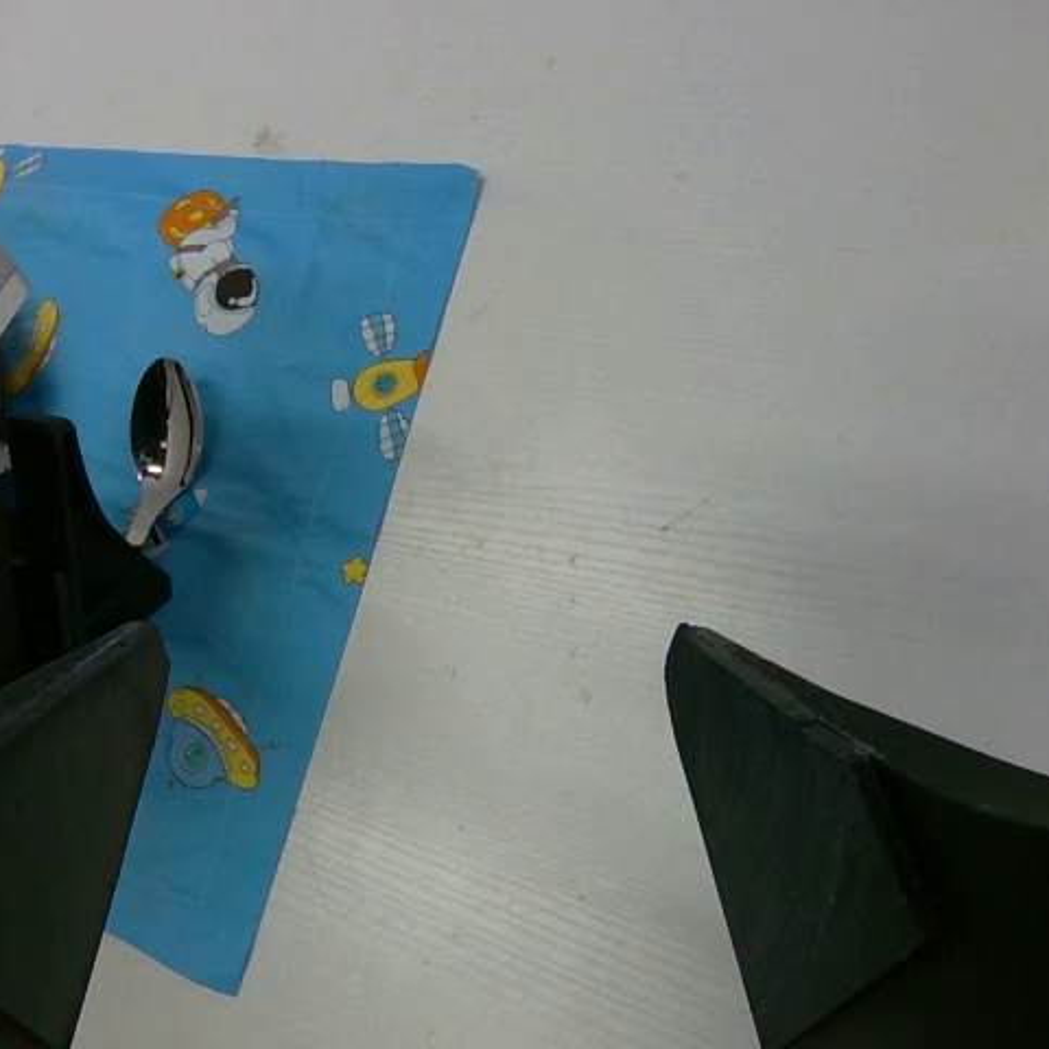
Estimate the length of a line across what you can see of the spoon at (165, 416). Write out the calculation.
True size ≈ 6.8 cm
Edge pixels: (164, 510), (167, 360)
Size in the image = sqrt((167 - 164)^2 + (510 - 360)^2) = 150 px
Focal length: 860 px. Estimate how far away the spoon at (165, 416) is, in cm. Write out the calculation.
Depth = focal length * true size / size in the image = 860 * 6.8 / 150 = 39.0 cm
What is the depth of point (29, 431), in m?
0.279
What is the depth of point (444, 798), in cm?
32.4
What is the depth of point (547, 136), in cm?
36.4
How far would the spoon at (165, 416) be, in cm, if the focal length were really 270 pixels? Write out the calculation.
Depth = focal length * true size / size in the image = 270 * 6.8 / 150 = 12.2 cm
